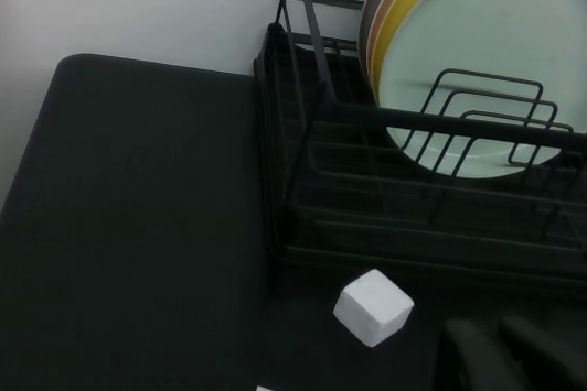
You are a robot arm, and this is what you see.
the white cube width across = 0.043 meters
Distance (the plate seen at (507, 14), the white cube seen at (372, 306)) = 0.270 meters
